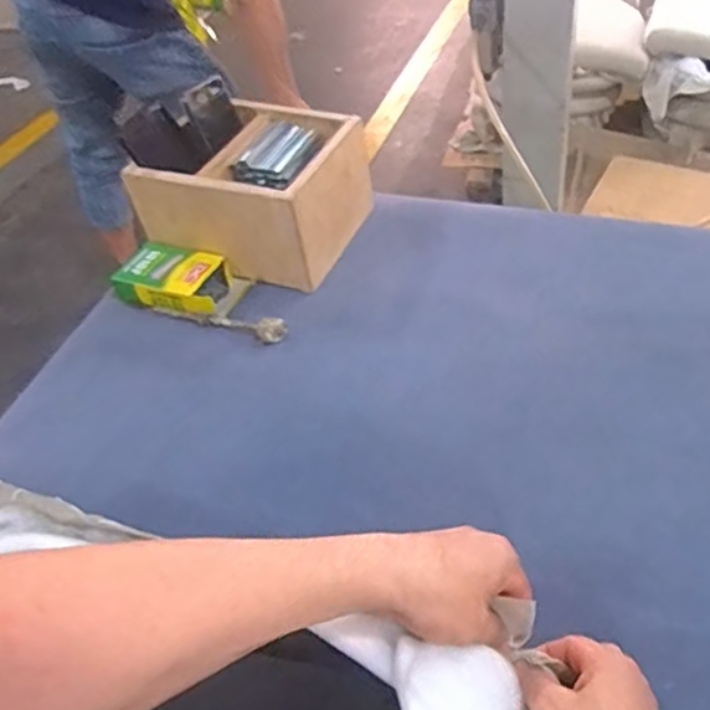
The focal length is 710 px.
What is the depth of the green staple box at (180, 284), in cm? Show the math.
Edge pixels: (116, 270), (245, 291)
Physical span ≈ 15.5 cm
Span in pixels = sqrt((245 - 116)^2 + (291 - 270)^2) = 131 px
Depth = focal length * physical span / span in pixels = 710 * 15.5 / 131 = 84.0 cm
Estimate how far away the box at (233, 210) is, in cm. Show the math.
Edge pixels: (127, 192), (373, 194)
Physical span ≈ 30.8 cm
Span in pixels = sqrt((373 - 127)^2 + (194 - 192)^2) = 246 px
Depth = focal length * physical span / span in pixels = 710 * 30.8 / 246 = 88.9 cm
